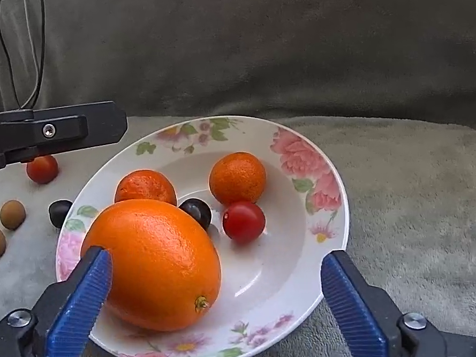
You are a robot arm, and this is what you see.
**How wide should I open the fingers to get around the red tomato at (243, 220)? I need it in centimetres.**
2.4

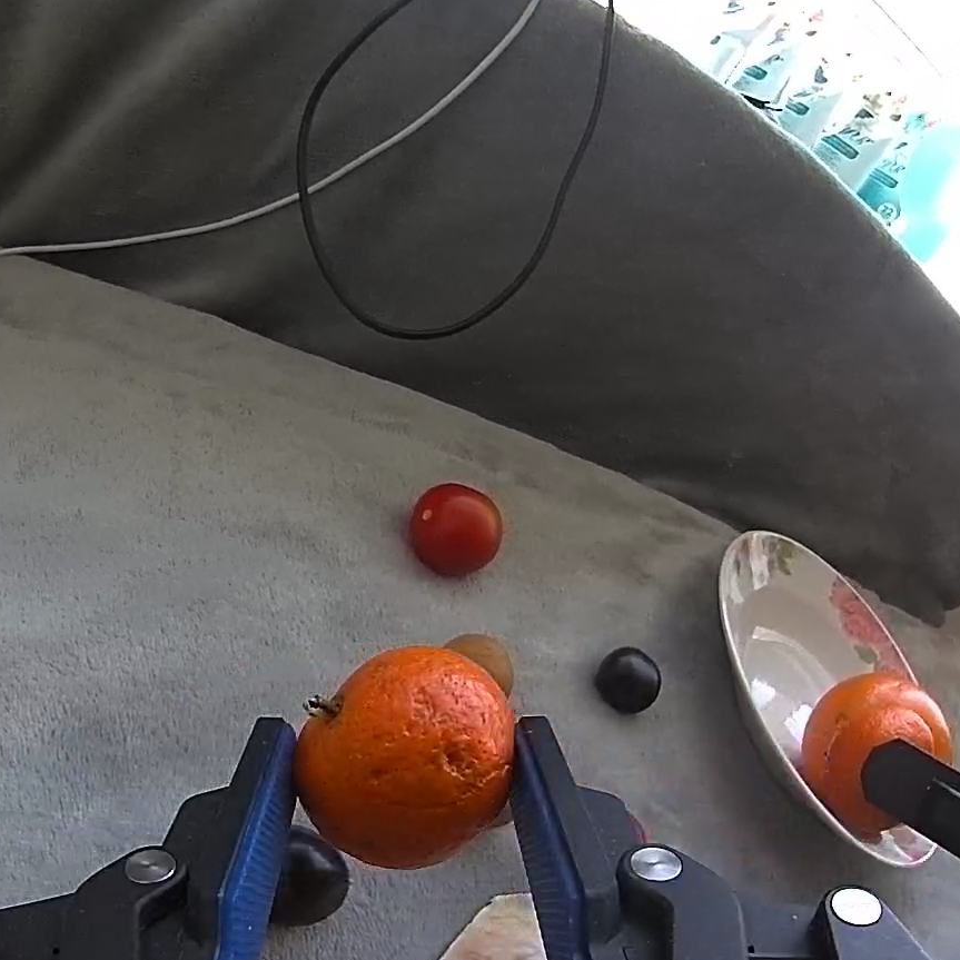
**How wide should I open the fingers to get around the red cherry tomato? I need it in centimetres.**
3.2

